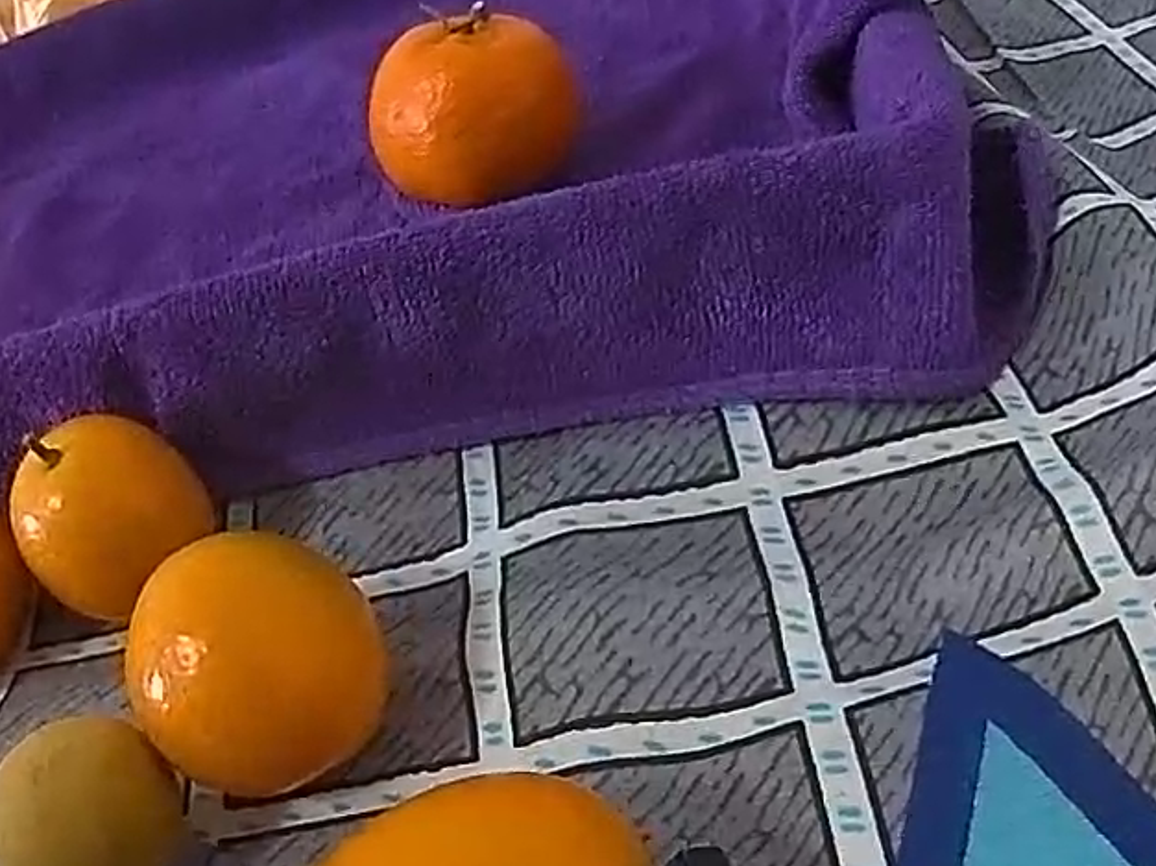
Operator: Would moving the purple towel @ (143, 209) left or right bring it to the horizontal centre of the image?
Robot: right
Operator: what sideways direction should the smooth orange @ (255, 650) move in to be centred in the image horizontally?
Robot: right
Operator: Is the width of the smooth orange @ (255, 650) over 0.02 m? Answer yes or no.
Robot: yes
